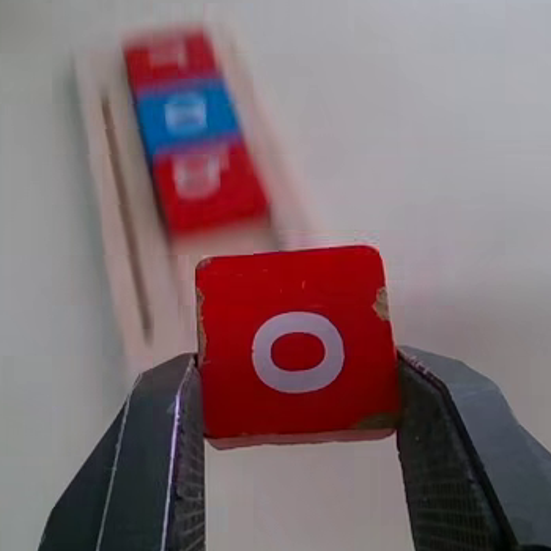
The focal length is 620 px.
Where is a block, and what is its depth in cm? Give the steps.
Position in the image: (295, 343)
Edge pixels: (199, 352), (392, 340)
Size in the image = sqrt((392 - 199)^2 + (352 - 340)^2) = 193 px
True size ≈ 3.0 cm
Depth = focal length * true size / size in the image = 620 * 3.0 / 193 = 9.6 cm
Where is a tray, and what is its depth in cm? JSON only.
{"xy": [126, 158], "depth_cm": 20.6}
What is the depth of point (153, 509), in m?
0.063
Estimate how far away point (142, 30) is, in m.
0.248
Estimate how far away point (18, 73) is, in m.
0.241
